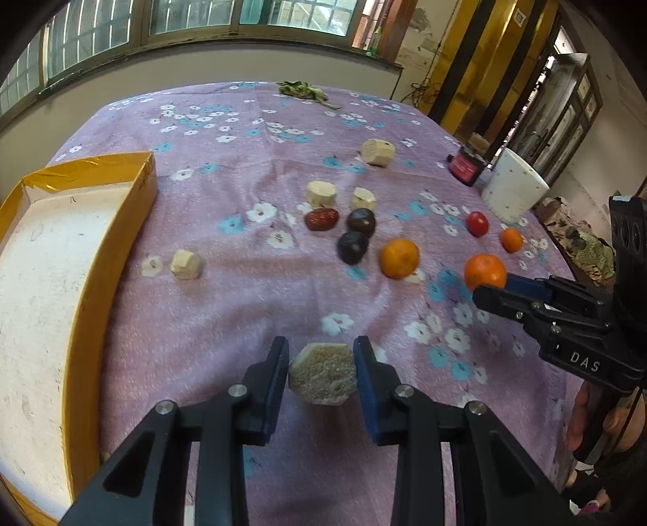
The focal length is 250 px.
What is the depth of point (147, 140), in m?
0.24
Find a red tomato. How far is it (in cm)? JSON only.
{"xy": [476, 223], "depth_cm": 25.3}
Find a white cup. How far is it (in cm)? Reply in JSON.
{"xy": [513, 191], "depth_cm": 27.7}
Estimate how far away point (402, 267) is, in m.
0.18
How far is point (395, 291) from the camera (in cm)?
18.7
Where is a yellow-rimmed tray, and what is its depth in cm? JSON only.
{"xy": [133, 226], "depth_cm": 15.1}
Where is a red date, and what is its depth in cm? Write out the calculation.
Position in the image: (322, 219)
Endpoints: (303, 219), (339, 219)
Apparent size = 339 - 303 = 36 px
Physical size ≈ 3.0 cm
Distance = focal length * physical size / apparent size = 250 * 3.0 / 36 = 20.8 cm
